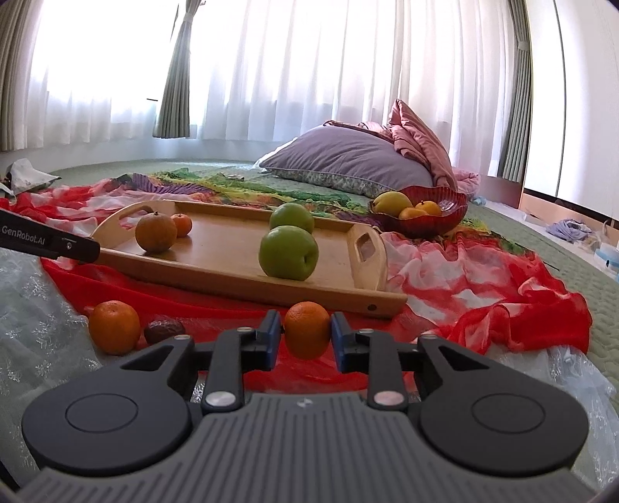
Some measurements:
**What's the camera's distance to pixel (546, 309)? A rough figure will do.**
22 cm

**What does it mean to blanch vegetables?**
Boil briefly, then chill in ice water

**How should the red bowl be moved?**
Keep it level and move it slowly so the fruit inside doesn't roll out.

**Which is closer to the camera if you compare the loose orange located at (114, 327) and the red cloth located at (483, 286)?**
The loose orange

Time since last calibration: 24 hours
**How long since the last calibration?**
24 hours

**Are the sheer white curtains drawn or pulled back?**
The sheer white curtains are drawn across the window.

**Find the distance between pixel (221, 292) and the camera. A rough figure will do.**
25 cm

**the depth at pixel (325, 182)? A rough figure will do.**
100 cm

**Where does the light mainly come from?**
Most of it comes from the bright window at the back, which looks overexposed.

